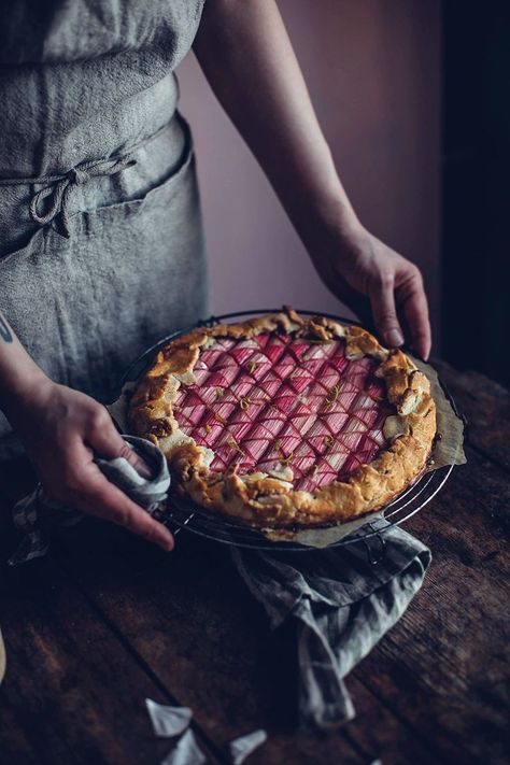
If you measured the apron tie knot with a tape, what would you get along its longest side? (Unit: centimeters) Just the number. 10.4
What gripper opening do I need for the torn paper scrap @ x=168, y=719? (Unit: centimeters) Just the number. 3.3
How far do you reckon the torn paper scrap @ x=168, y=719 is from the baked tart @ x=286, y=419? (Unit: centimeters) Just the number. 29.8
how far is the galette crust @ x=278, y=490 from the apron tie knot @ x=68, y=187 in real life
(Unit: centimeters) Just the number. 33.3
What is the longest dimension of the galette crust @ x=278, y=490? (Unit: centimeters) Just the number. 26.7
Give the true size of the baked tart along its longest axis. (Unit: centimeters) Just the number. 27.7
